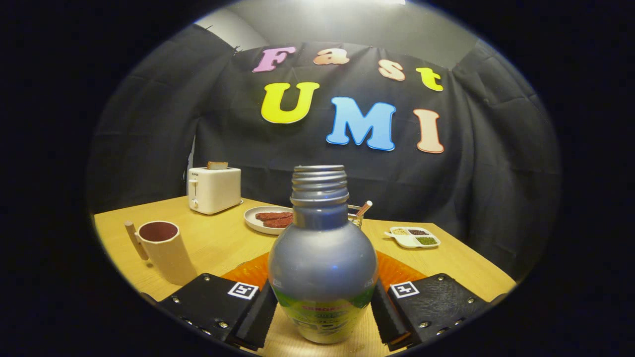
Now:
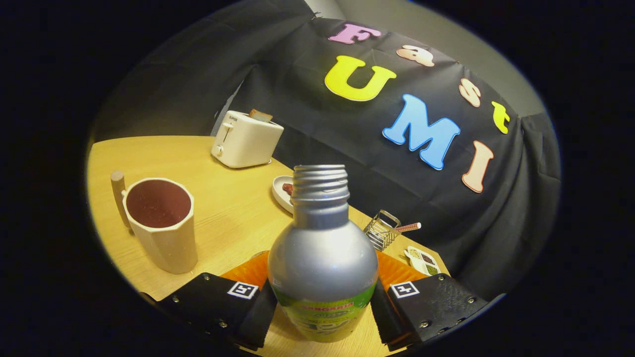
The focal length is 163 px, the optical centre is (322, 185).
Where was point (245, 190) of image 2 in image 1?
[225, 225]
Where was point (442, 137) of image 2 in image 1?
[381, 120]
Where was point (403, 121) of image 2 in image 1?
[340, 122]
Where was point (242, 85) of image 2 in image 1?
[195, 141]
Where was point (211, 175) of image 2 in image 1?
[196, 222]
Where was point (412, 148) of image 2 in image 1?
[358, 142]
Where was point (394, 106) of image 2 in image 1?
[327, 113]
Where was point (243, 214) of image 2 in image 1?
[227, 242]
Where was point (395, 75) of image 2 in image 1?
[318, 85]
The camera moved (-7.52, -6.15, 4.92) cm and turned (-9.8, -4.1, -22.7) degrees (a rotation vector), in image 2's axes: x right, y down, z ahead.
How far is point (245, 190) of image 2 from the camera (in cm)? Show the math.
Same point in image 1: (225, 225)
Lens distortion: too large to triangulate
Depth ≈ 38.2 cm
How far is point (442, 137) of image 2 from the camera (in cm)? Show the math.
Same point in image 1: (381, 120)
Lens distortion: too large to triangulate
Depth ≈ 53.6 cm
